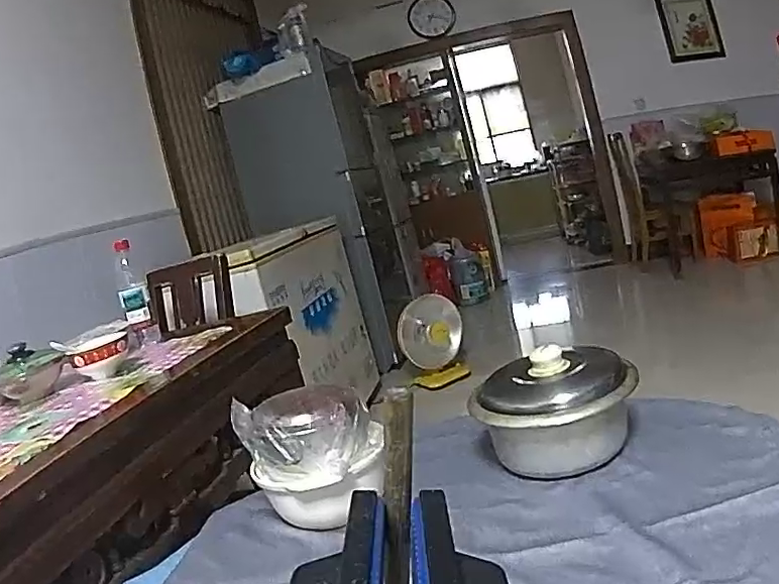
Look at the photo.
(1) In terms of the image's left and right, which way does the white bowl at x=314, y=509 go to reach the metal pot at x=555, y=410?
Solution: right
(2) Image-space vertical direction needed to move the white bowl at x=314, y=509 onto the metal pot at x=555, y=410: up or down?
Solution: up
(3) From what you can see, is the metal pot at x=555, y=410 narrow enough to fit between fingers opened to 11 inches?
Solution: yes
